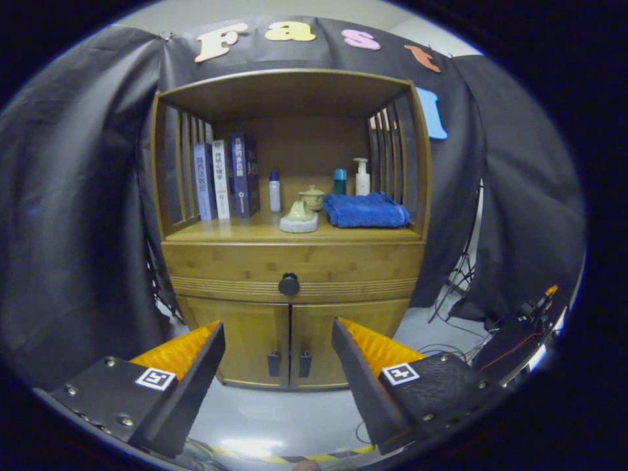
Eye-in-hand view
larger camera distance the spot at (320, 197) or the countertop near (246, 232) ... spot at (320, 197)
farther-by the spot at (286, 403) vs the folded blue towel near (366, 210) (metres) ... 0.12
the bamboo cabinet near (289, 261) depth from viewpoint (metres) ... 0.38
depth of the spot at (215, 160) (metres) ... 0.50
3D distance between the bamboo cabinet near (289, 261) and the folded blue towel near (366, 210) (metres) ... 0.20
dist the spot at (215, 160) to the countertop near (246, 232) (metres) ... 0.27
